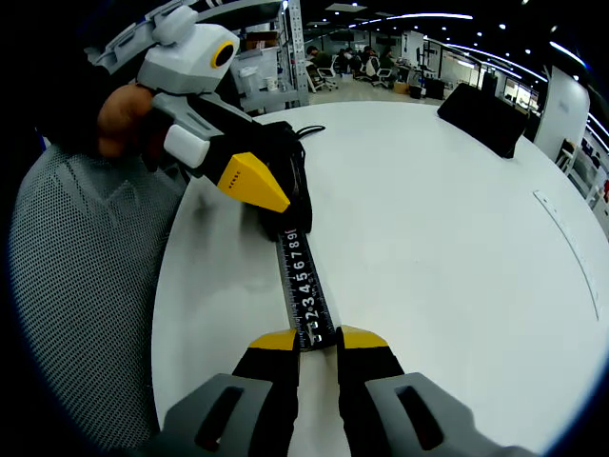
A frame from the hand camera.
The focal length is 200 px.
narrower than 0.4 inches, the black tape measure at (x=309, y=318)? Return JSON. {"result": false}
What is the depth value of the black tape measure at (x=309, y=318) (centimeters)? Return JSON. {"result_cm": 11.6}
